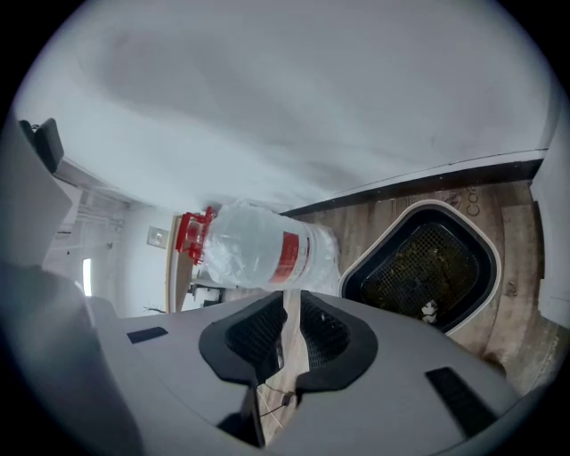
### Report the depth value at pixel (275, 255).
About 36.5 centimeters.

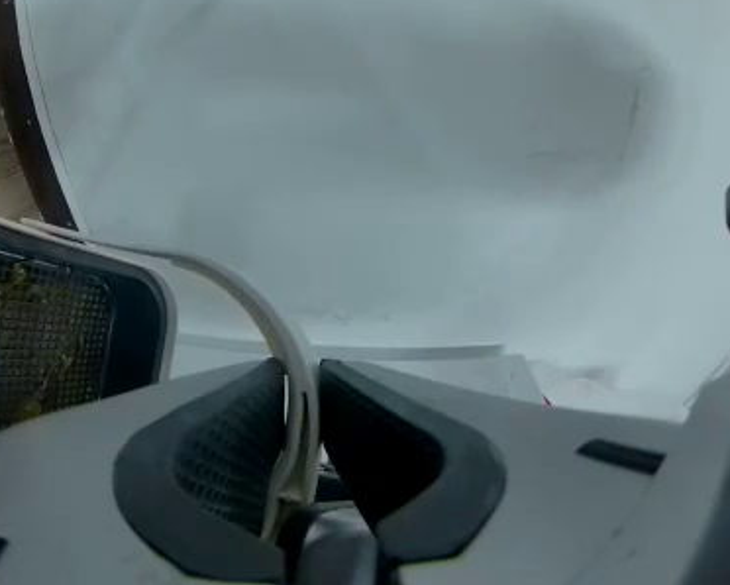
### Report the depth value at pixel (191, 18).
About 17.0 centimeters.

